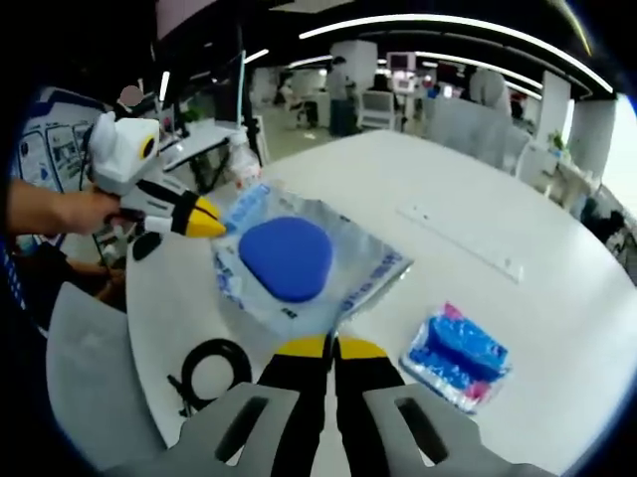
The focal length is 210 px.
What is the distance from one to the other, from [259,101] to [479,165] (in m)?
5.546

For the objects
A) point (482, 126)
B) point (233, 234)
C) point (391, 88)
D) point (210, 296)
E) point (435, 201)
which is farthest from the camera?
point (391, 88)

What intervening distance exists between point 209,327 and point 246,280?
14.8cm

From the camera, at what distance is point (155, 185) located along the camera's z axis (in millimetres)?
177

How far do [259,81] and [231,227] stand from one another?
5.830 m

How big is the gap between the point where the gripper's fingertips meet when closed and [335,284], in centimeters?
3.5

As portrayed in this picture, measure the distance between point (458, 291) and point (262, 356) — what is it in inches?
11.39

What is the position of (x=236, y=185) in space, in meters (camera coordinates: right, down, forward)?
(-0.186, -0.116, 0.392)

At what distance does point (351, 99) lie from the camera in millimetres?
2834

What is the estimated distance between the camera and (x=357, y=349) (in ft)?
0.299

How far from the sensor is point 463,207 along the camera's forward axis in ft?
1.391

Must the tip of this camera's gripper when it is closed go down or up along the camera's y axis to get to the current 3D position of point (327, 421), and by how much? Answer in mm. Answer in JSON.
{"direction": "down", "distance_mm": 136}

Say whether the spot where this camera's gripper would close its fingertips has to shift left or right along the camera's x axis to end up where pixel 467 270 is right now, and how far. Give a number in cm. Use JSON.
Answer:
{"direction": "right", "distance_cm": 22.1}

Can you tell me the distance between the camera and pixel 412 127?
2.820 metres

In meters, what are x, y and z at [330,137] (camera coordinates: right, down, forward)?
(0.052, -1.755, 3.243)

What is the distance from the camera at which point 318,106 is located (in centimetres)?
361.6

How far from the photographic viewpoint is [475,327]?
213 millimetres

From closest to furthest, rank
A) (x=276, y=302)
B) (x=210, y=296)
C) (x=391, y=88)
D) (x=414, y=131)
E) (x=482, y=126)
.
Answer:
(x=276, y=302)
(x=210, y=296)
(x=482, y=126)
(x=391, y=88)
(x=414, y=131)

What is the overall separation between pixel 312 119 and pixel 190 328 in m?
4.498

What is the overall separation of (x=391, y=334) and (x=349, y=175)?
43.2cm

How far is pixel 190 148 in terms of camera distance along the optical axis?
482 mm

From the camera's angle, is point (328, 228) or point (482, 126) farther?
point (482, 126)

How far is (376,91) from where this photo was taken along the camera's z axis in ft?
6.906

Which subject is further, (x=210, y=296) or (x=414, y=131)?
(x=414, y=131)

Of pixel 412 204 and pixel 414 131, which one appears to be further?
pixel 414 131

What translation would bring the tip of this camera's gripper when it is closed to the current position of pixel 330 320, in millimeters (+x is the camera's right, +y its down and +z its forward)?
(-9, -4, 5)

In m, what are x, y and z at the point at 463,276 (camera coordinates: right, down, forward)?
(0.219, 0.056, 0.288)
